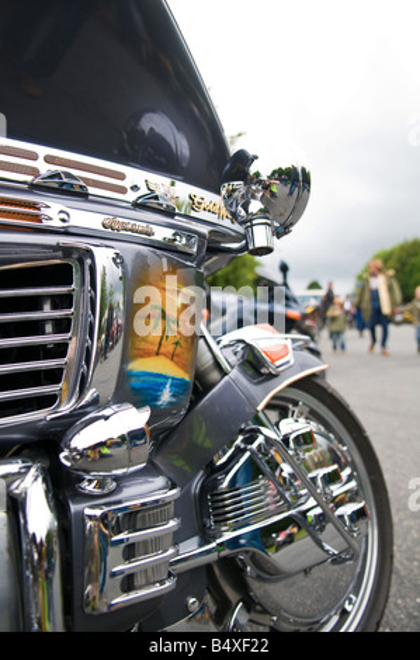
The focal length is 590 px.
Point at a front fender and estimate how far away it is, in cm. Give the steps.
Position in the image: (225, 416)
Edge pixels: (159, 466), (306, 351)
Apparent span = sqrt((306 - 159)^2 + (466 - 351)^2) = 187 px
Real span: about 32.4 cm
Distance = focal length * real span / apparent span = 590 * 32.4 / 187 = 102.2 cm
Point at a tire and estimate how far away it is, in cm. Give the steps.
Position in the image: (327, 580)
Edge pixels: (308, 628), (342, 400)
Apparent span = sqrt((342 - 308)^2 + (628 - 400)^2) = 231 px
Real span: about 49.1 cm
Distance = focal length * real span / apparent span = 590 * 49.1 / 231 = 125.4 cm
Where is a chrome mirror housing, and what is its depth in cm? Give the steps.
Position in the image: (264, 200)
Edge pixels: (235, 153), (285, 233)
Apparent span = sqrt((285 - 235)^2 + (233 - 153)^2) = 94 px
Real span: about 15.5 cm
Distance = focal length * real span / apparent span = 590 * 15.5 / 94 = 97.3 cm
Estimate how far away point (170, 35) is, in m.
0.967
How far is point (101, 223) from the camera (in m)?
0.828
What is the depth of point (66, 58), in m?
0.936
